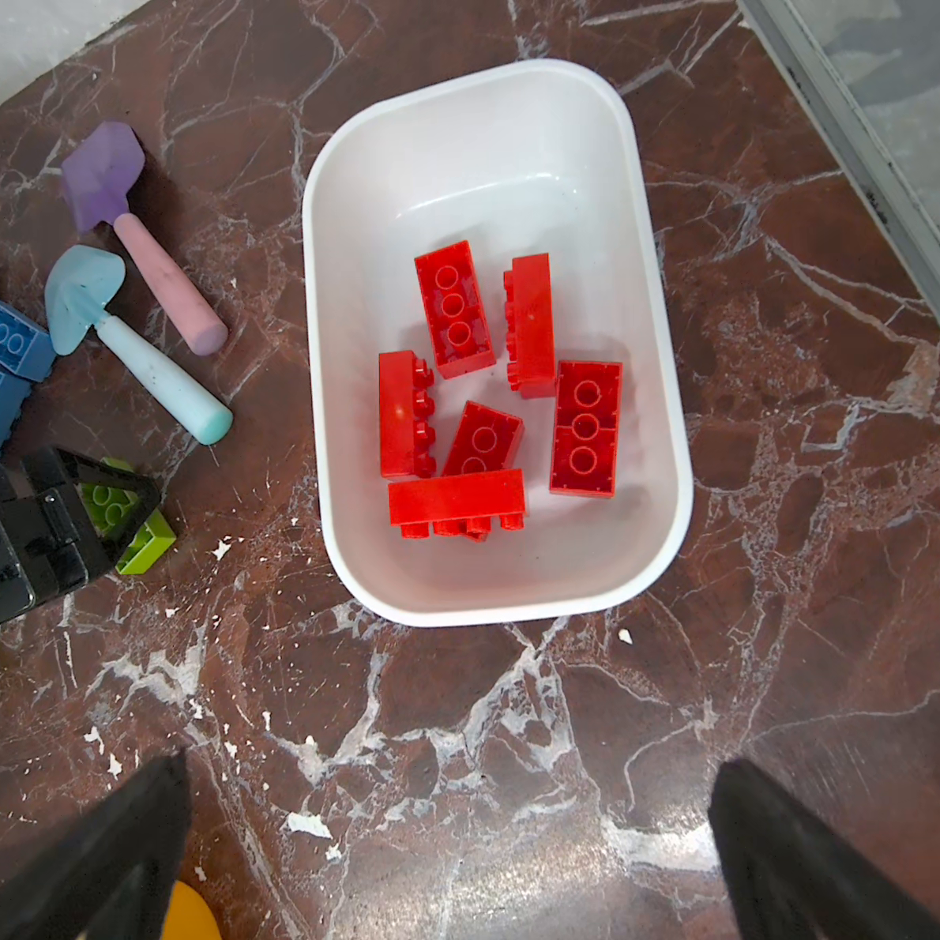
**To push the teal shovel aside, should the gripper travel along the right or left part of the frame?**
left

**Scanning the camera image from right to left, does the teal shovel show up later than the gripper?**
yes

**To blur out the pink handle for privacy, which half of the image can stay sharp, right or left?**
right

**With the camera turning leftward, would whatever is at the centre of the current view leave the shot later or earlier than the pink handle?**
earlier

